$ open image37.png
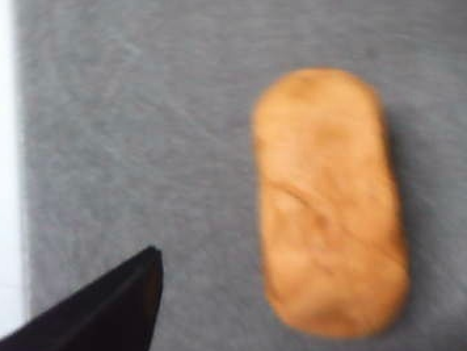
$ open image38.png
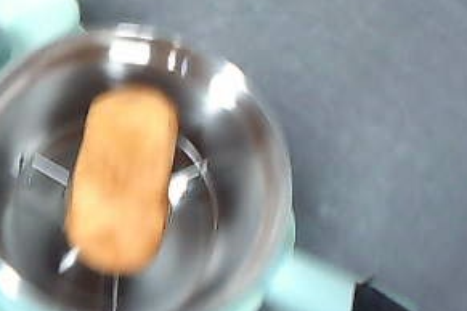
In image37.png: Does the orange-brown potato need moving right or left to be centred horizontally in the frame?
left

